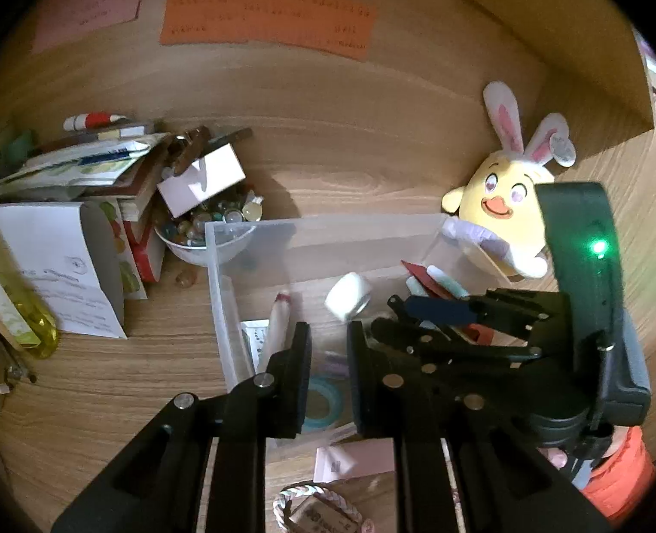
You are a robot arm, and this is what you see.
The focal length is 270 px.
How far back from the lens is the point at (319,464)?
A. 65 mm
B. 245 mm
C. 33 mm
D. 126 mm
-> D
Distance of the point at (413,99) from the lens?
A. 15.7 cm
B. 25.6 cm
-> B
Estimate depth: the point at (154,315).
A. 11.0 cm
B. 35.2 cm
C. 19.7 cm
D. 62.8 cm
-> C
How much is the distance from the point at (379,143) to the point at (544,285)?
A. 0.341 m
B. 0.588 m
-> A
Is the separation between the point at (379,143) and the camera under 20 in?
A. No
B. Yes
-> B
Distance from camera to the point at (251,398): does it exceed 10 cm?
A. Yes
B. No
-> B
